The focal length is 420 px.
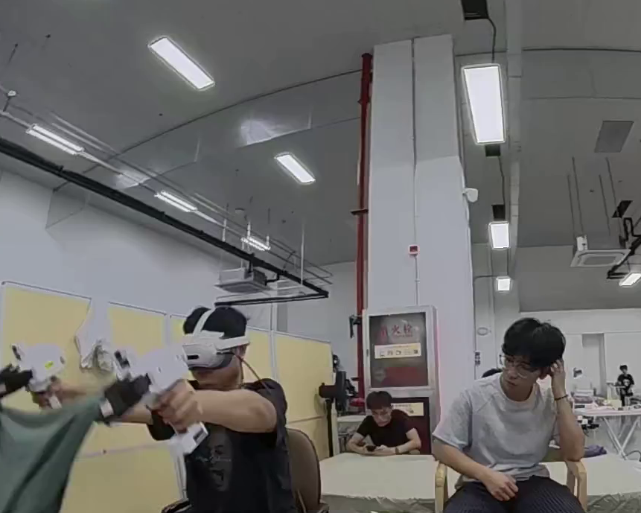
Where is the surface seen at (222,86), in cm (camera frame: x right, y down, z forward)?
(-160.7, -265.6, 639.5)

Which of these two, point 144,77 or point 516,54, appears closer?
point 516,54

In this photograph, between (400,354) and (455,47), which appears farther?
(455,47)

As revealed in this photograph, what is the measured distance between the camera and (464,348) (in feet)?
12.961

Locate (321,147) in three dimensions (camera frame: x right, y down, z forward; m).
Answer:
(-0.054, -2.017, 7.827)

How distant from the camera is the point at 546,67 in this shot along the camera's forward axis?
511.4 cm

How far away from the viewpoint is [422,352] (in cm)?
378.8

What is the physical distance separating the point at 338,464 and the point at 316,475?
43.37 inches

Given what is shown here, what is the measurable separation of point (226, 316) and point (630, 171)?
29.421 feet

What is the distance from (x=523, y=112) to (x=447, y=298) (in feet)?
13.463

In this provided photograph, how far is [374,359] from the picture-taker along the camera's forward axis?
3.917m

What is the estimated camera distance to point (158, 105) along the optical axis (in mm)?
6736

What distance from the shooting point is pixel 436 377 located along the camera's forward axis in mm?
3690

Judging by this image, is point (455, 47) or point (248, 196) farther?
point (248, 196)

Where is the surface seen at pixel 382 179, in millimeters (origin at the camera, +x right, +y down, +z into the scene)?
(652, -865, 4714)

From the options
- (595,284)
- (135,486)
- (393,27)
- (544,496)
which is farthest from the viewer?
(595,284)

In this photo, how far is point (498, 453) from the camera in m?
1.314

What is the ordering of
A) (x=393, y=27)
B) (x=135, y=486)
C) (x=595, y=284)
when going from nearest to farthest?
(x=135, y=486)
(x=393, y=27)
(x=595, y=284)

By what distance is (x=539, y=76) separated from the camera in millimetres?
5307

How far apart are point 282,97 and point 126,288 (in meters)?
5.658

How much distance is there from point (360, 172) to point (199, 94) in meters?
3.285

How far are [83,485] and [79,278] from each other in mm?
8194

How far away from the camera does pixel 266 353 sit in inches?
118.16
